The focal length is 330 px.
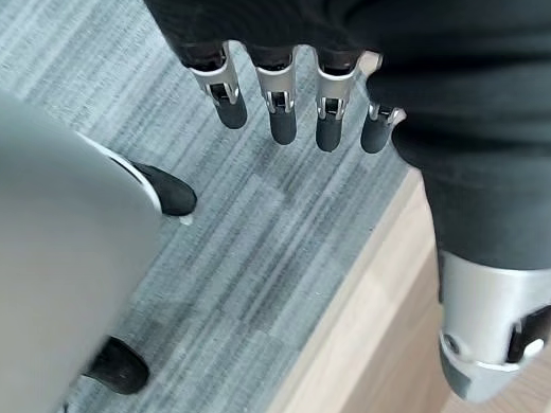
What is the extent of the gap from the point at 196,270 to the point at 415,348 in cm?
46.8

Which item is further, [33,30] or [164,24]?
[33,30]

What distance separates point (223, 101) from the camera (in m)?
0.156

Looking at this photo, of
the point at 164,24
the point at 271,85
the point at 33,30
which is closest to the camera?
the point at 164,24

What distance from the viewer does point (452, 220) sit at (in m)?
0.062

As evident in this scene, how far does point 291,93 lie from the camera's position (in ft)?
0.540

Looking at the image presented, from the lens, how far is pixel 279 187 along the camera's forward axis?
0.653 m

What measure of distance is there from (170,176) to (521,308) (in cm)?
55.5

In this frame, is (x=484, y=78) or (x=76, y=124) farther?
(x=76, y=124)

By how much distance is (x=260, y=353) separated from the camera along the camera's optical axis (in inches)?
25.54

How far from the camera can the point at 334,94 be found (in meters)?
0.156

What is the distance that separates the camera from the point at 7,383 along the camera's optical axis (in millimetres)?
152

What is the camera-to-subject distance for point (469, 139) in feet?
0.172

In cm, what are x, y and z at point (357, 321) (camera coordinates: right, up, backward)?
(15.9, -22.1, -61.8)

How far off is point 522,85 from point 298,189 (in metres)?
0.618

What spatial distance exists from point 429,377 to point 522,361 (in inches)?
28.70

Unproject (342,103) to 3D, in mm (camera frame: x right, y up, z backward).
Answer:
(34, 51, -165)

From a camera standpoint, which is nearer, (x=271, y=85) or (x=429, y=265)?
(x=271, y=85)

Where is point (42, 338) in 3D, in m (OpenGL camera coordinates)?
(-0.107, -0.061, -0.162)

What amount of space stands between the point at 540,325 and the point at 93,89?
25.96 inches

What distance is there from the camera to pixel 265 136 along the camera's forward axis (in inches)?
25.47

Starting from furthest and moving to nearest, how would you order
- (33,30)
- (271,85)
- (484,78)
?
(33,30) > (271,85) > (484,78)

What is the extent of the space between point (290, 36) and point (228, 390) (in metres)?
0.687
